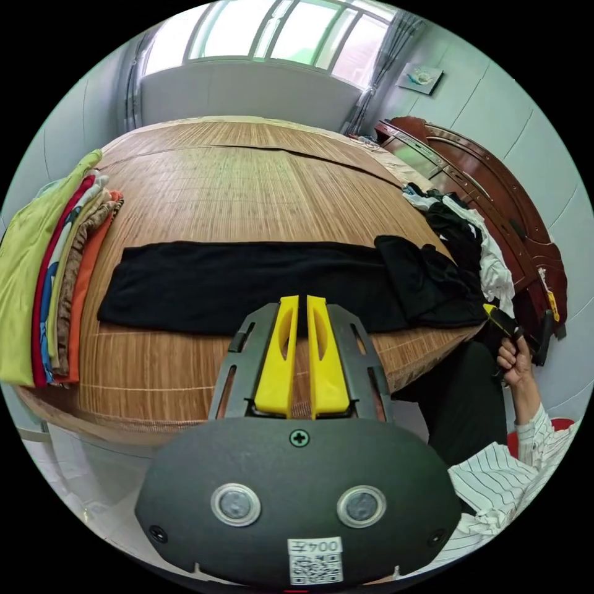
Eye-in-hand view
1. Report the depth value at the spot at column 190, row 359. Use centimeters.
19.8 centimeters.
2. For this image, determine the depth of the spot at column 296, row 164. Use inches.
22.4 inches.
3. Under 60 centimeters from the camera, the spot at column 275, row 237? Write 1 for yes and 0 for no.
1
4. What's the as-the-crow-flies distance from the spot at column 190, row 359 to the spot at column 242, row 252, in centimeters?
19.7 centimeters.
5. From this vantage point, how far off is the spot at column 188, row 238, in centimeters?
28.4 centimeters.
